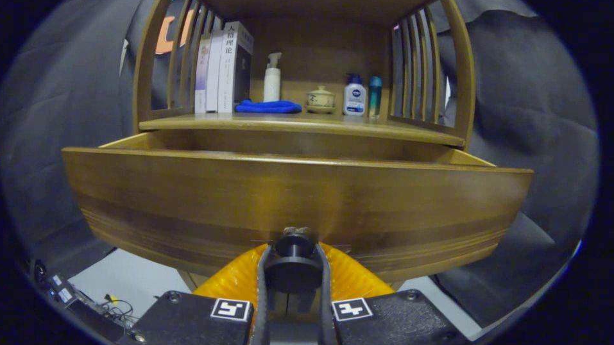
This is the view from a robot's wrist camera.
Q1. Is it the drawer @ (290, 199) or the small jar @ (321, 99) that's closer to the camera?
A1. the drawer

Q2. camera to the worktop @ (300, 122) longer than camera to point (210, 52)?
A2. no

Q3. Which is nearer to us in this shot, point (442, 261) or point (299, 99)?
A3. point (442, 261)

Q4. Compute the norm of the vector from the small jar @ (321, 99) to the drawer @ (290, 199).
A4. approximately 0.417 meters

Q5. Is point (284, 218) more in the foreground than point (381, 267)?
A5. yes

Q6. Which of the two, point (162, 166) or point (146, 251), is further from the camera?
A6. point (146, 251)

